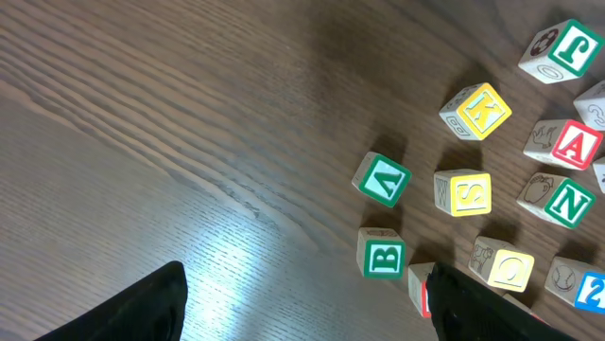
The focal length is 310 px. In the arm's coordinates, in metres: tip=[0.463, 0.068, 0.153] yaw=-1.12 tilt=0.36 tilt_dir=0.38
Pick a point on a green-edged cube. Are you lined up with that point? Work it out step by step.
Green-edged cube: pixel (381, 179)
Where the gripper would land: (298, 193)
Offset right in the image ≈ 0.060 m
Offset up in the image ≈ 0.016 m
Image right, in the arm's axes = (cos(yaw), sin(yaw)) = (cos(-1.12), sin(-1.12)) = (0.436, -0.900)
Image up, in the arm's axes = (-sin(yaw), cos(yaw)) = (0.900, 0.436)
Move = offset right × image right + offset up × image up = 0.060 × (0.436, -0.900) + 0.016 × (0.900, 0.436) = (0.041, -0.047) m
New position = tip + move = (0.463, 0.068) + (0.041, -0.047) = (0.504, 0.021) m
Distance to move = √(0.041² + (-0.047)²) = 0.062 m
Lined up (within 0.02 m)? 0.062 ≥ 0.02, so no
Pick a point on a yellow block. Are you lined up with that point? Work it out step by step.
Yellow block: pixel (513, 263)
Where the gripper would land: (298, 193)
Offset right in the image ≈ 0.164 m
Offset up in the image ≈ -0.048 m
Image right, in the arm's axes = (cos(yaw), sin(yaw)) = (cos(-1.12), sin(-1.12)) = (0.436, -0.900)
Image up, in the arm's axes = (-sin(yaw), cos(yaw)) = (0.900, 0.436)
Move = offset right × image right + offset up × image up = 0.164 × (0.436, -0.900) + (-0.048) × (0.900, 0.436) = (0.028, -0.169) m
New position = tip + move = (0.463, 0.068) + (0.028, -0.169) = (0.491, -0.101) m
Distance to move = √(0.028² + (-0.169)²) = 0.171 m
Lined up (within 0.02 m)? 0.171 ≥ 0.02, so no
